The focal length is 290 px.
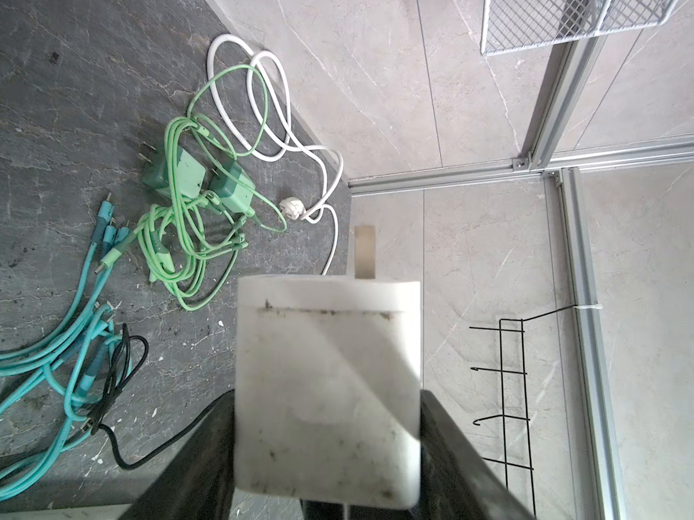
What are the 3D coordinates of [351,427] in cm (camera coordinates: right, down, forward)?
(0.1, 4.3, 8.2)

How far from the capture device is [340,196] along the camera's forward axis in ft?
2.283

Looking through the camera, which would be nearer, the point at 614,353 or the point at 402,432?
the point at 402,432

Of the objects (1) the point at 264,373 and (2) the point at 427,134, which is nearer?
(1) the point at 264,373

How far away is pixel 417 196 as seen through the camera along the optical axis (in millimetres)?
755

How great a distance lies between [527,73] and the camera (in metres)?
0.449

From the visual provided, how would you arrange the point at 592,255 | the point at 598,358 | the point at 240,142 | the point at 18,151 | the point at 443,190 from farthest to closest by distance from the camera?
the point at 443,190 > the point at 592,255 > the point at 598,358 > the point at 240,142 > the point at 18,151

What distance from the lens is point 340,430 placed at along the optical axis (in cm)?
8.2

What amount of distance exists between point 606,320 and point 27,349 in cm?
79.9

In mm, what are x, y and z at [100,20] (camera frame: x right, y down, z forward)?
(-202, -183, 216)

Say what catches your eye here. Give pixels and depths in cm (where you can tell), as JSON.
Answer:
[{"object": "charger", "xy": [326, 343], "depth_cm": 8.2}, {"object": "prong", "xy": [363, 252]}]

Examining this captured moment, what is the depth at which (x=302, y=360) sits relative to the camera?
0.270 ft

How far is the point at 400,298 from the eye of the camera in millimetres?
82

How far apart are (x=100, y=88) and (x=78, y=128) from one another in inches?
1.54

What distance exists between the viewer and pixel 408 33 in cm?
38.9

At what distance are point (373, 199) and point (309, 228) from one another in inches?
11.81

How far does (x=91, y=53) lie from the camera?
0.693 feet

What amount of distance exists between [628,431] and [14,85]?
2.870 feet
